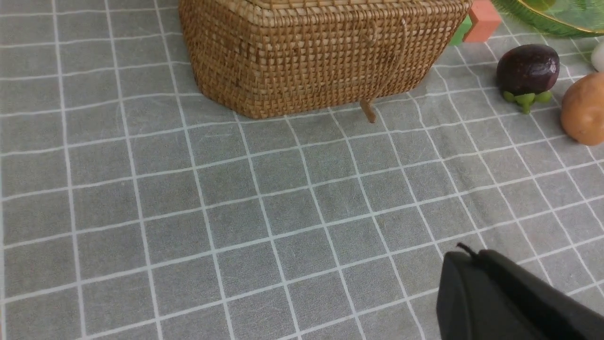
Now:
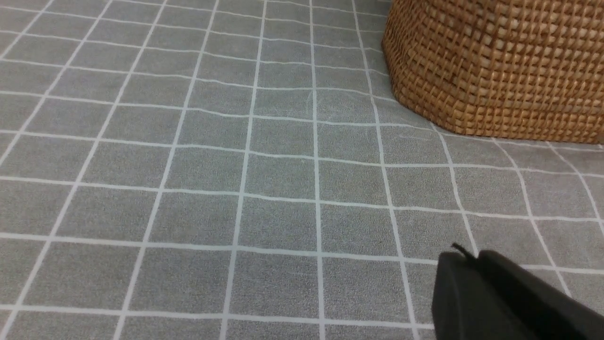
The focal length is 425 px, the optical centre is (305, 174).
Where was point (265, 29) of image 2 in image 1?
[59, 29]
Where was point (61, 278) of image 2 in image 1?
out of view
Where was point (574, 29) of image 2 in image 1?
[318, 41]
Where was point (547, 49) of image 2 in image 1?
[302, 57]
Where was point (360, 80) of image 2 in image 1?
[164, 79]
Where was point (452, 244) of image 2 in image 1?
[251, 227]
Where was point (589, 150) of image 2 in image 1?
[359, 108]
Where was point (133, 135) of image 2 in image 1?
out of view
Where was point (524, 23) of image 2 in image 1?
[277, 45]
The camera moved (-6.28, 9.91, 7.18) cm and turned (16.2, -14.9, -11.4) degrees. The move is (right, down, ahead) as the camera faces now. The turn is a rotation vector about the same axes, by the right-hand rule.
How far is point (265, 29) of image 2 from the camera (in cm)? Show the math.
Same point in image 1: (59, 29)
Lens distortion: small
Without the rotation = (59, 29) rotated by (-16.2, 14.9, 11.4) degrees = (216, 133)
Disparity in y = 133 - 29 = 104 px
Pixels from centre = 133 - 174 = -41 px
Depth = (focal length · move down - pixels from centre · move ahead) / disparity = (425 · 9.91 - (-41) · 7.18) / 104 = (4211.75 - (-294.38)) / 104 = 4506.13 / 104 = 43.3 cm
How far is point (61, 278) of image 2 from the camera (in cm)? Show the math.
Same point in image 1: out of view, so can't triangulate
Depth by eye ≈ 21.3 cm
